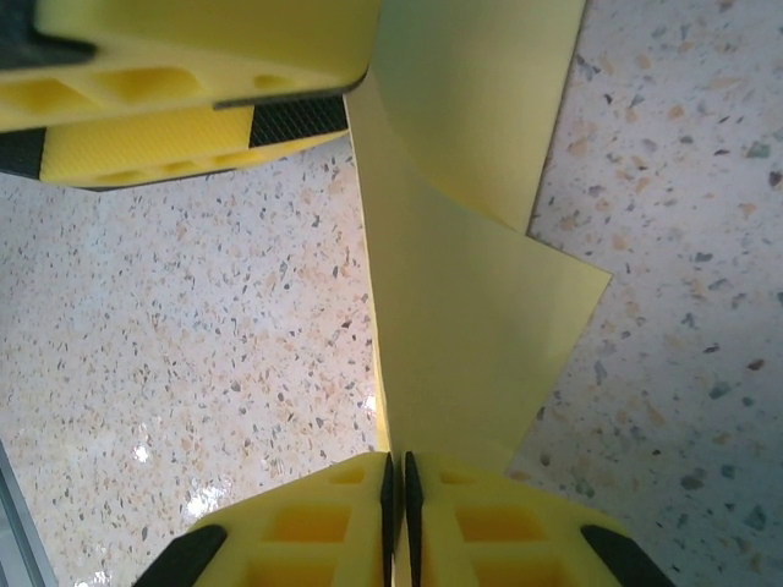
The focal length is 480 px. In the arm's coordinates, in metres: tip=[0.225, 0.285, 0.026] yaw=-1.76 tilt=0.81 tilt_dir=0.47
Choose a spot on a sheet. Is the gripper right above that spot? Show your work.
Sheet: pixel (477, 318)
Where the gripper would land: (447, 460)
Error right in the picture ≈ 0.011 m
Error up in the picture ≈ 0.031 m
Picture right, in the arm's axes = (cos(yaw), sin(yaw)) = (cos(-1.76), sin(-1.76)) = (-0.188, -0.982)
Picture up, in the arm's axes = (-sin(yaw), cos(yaw)) = (0.982, -0.188)
Move = error right · picture right + error up · picture up = 0.011 · (-0.188, -0.982) + 0.031 · (0.982, -0.188) = (0.028, -0.017) m
Goal = tip + move = (0.225, 0.285) + (0.028, -0.017) = (0.253, 0.268) m
Distance to move = √(0.028² + (-0.017)²) = 0.033 m
Lined up (within 0.02 m)? 0.033 ≥ 0.02, so no
